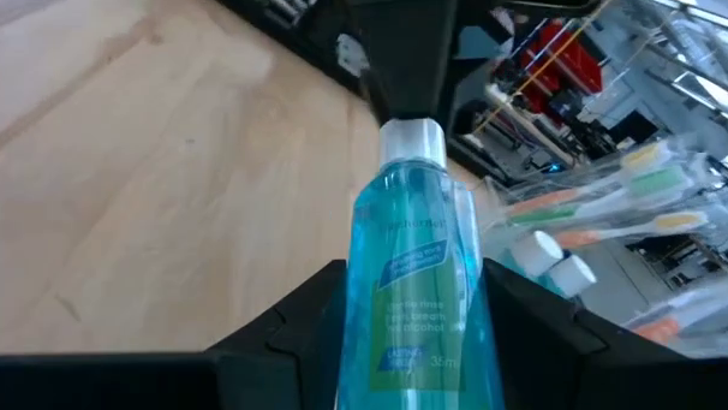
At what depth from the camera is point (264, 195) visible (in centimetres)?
25.8

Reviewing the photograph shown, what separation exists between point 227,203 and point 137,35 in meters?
0.162

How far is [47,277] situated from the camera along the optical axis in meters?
0.148

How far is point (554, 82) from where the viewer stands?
178.90 inches

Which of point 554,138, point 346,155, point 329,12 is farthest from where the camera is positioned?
point 554,138

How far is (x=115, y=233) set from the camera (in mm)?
176

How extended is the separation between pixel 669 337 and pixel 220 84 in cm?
33.6

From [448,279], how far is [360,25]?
0.248ft

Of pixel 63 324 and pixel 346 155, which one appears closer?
pixel 63 324

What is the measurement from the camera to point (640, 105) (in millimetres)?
4529

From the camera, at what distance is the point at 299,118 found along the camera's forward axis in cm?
36.1

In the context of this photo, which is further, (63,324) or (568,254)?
(568,254)

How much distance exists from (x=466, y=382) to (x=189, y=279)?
5.90 inches

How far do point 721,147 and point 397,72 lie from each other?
585.5 cm

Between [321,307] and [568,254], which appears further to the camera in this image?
[568,254]

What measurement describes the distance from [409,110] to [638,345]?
7.3cm

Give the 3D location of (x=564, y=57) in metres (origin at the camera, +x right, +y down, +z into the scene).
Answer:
(2.285, -1.688, 4.372)

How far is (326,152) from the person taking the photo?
35.1 centimetres

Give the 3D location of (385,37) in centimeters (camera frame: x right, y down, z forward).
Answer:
(0.6, -4.7, 11.0)

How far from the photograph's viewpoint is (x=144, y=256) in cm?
17.8

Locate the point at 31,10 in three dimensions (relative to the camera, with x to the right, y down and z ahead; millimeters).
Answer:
(-202, -118, 239)

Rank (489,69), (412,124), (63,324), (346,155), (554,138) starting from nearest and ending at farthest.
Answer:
1. (412,124)
2. (63,324)
3. (489,69)
4. (346,155)
5. (554,138)

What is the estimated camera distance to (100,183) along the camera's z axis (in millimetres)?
188
